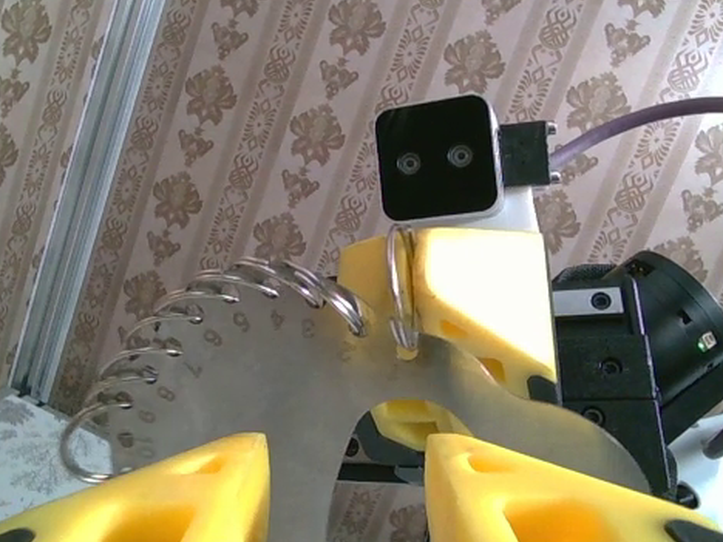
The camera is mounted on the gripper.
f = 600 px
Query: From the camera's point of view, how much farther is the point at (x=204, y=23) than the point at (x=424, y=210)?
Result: Approximately 48.9 centimetres.
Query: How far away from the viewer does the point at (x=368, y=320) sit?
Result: Approximately 11.7 centimetres.
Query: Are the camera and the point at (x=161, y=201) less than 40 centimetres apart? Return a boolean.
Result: False
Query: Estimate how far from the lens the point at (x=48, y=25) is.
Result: Approximately 59.4 centimetres.
